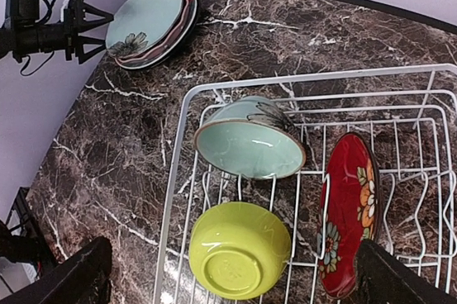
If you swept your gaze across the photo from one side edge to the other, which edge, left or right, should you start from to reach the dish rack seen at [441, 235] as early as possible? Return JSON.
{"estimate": "right"}

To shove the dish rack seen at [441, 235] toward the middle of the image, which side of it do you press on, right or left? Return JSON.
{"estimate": "right"}

